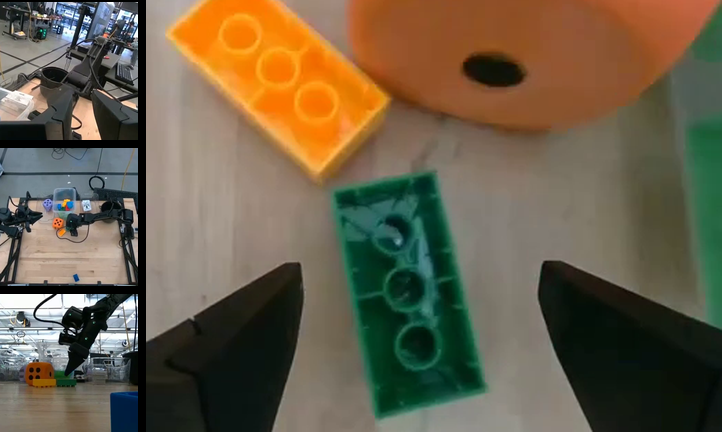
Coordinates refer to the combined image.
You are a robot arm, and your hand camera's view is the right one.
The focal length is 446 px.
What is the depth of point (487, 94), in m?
0.126
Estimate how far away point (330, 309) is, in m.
0.145
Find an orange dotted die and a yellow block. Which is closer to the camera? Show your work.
Orange dotted die: pixel (540, 14), depth ~ 9.4 cm
Yellow block: pixel (278, 69), depth ~ 13.7 cm
Compare the depths: 9.4 < 13.7
Closer to the camera: orange dotted die
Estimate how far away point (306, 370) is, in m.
0.141
